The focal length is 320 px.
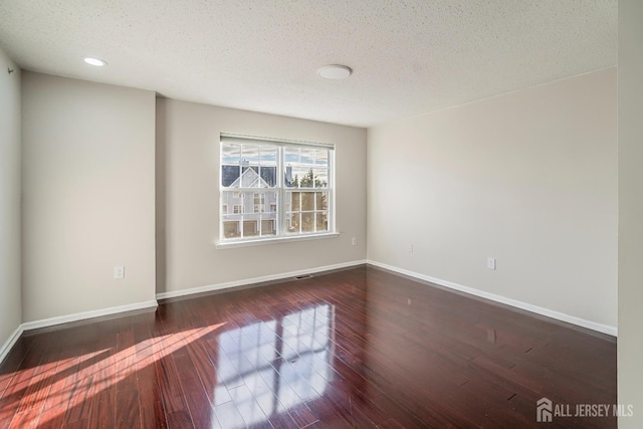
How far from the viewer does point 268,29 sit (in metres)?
2.10

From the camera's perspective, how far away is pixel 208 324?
9.70ft

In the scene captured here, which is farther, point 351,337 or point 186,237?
point 186,237

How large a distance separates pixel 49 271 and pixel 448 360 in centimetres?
353

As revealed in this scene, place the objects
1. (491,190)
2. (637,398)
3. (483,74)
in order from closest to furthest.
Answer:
(637,398) → (483,74) → (491,190)

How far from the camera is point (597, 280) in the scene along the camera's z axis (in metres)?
2.84

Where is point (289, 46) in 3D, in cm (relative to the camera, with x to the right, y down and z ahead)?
(-23, -124, 233)

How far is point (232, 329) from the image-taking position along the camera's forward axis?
2.85 meters

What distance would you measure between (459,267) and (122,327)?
12.3 ft

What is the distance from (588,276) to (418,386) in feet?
6.86

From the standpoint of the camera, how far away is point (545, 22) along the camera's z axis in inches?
78.8

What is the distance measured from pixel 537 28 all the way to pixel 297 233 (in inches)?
140

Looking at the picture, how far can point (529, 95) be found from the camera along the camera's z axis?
3215 millimetres

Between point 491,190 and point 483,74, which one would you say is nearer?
point 483,74

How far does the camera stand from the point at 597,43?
2273 millimetres

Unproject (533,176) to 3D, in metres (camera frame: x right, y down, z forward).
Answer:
(2.17, -0.39, 3.23)

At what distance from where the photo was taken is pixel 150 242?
11.0 ft

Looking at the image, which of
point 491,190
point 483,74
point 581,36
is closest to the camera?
point 581,36

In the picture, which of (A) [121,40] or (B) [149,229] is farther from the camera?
(B) [149,229]

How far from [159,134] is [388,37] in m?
2.71

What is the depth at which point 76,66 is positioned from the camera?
8.84 feet

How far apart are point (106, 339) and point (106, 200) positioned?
4.30 ft

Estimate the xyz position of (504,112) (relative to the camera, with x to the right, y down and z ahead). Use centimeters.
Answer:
(199, -111, 344)
